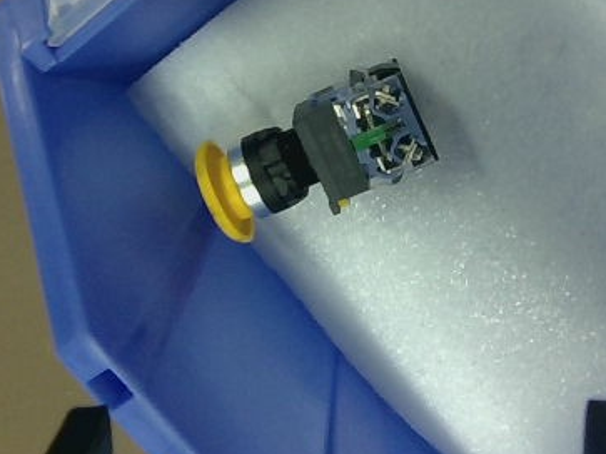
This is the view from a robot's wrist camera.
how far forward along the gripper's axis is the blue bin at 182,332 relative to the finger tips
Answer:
6 centimetres
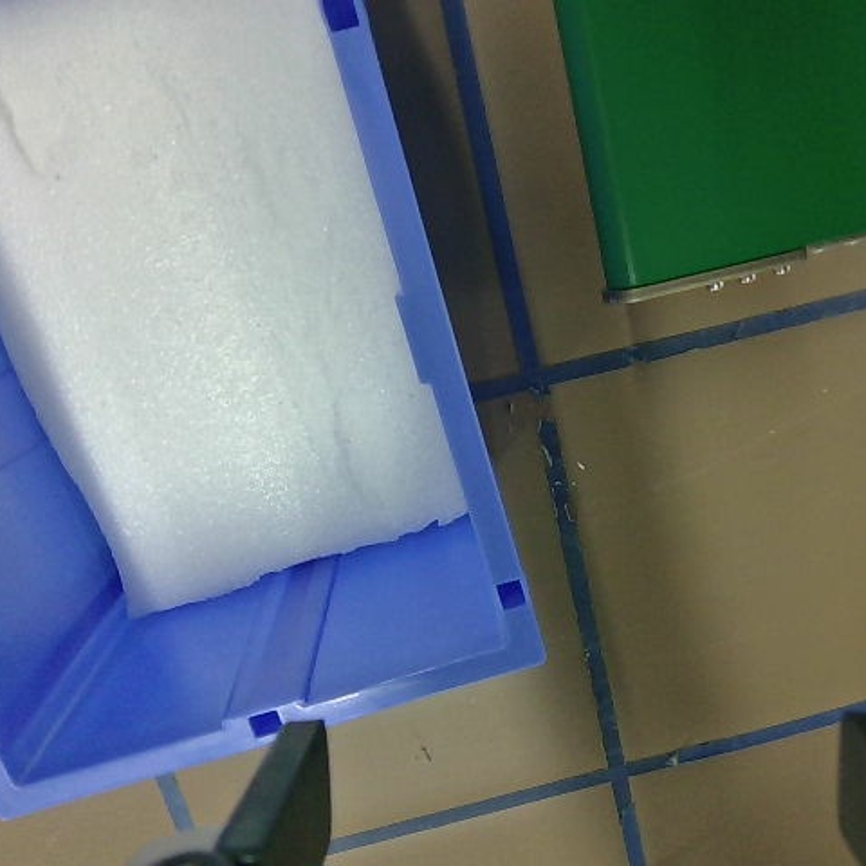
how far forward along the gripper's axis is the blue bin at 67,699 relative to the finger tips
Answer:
16 centimetres
